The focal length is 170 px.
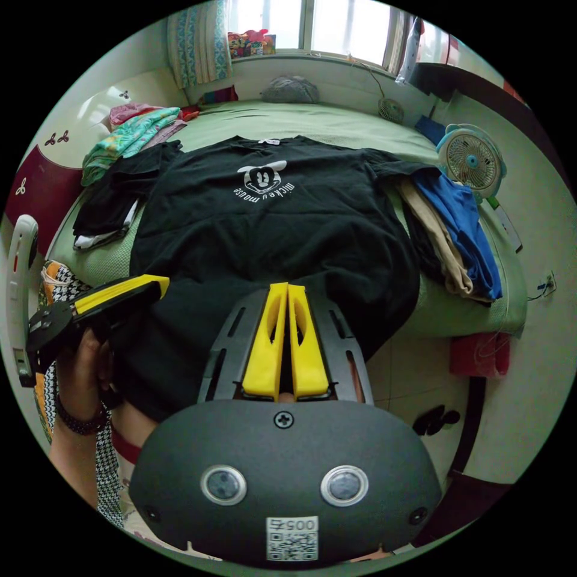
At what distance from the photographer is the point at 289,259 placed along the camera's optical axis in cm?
24.0

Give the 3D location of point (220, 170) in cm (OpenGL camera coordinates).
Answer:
(-16.8, 29.1, -32.3)

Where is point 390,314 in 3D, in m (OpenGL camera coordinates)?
(0.149, -0.034, -0.221)

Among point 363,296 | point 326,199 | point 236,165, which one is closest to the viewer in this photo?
point 363,296

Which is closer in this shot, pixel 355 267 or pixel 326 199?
pixel 355 267

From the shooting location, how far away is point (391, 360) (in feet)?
2.19

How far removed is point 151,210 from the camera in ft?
0.95

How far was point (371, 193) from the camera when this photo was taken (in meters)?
0.29

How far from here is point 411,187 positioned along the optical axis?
26.3 cm

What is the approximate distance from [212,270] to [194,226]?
0.10m

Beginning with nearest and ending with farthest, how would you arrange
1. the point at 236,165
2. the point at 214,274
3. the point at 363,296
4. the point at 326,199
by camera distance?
the point at 363,296
the point at 214,274
the point at 326,199
the point at 236,165

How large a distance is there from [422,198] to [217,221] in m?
0.40

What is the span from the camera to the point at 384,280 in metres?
0.22

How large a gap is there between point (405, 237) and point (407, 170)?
0.557 feet

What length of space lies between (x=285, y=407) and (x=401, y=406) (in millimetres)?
914

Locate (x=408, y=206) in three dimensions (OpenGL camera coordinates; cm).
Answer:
(25.3, 18.2, -27.8)

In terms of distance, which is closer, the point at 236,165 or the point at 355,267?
the point at 355,267

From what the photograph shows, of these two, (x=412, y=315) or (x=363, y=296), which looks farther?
(x=412, y=315)

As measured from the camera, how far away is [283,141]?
386mm

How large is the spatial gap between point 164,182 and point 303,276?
1.456ft

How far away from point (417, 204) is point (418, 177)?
0.07 meters

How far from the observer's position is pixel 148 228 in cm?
27.7

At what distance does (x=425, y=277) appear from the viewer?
23.4cm
